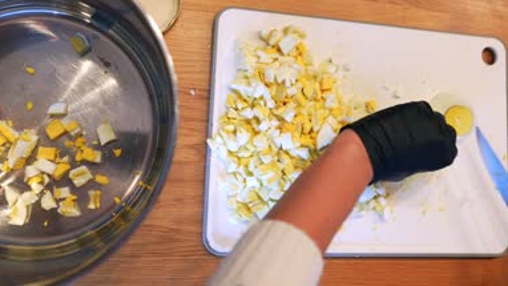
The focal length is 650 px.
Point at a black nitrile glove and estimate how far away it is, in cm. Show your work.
Pixel: (406, 141)
Endpoints: (342, 131), (455, 143)
Apparent size = sqrt((455 - 342)**2 + (143 - 131)**2) = 114 px
Actual size ~ 12.5 cm
Depth = focal length * actual size / apparent size = 650 * 12.5 / 114 = 71.3 cm
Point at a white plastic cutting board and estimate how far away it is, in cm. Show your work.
Pixel: (422, 75)
Endpoints: (214, 29), (507, 210)
Apparent size = sqrt((507 - 214)**2 + (210 - 29)**2) = 344 px
Actual size ~ 41.0 cm
Depth = focal length * actual size / apparent size = 650 * 41.0 / 344 = 77.5 cm
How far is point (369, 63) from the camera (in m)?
0.772
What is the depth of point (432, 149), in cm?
71.9
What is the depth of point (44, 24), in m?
0.702
